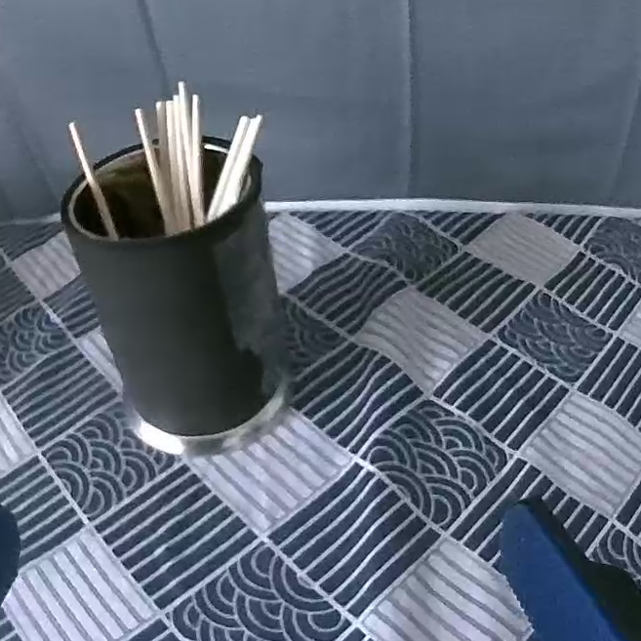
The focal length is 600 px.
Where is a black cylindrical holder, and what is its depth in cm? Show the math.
Position in the image: (191, 323)
Endpoints: (96, 310), (276, 284)
Apparent size = √((276 − 96)² + (310 − 284)²) = 182 px
Physical size ≈ 9.9 cm
Depth = focal length × physical size ÷ apparent size = 600 × 9.9 ÷ 182 = 32.6 cm
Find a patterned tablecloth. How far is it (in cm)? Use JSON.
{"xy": [450, 469], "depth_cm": 34.7}
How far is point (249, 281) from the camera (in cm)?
31.1
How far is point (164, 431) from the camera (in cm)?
38.1
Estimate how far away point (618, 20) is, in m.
0.361
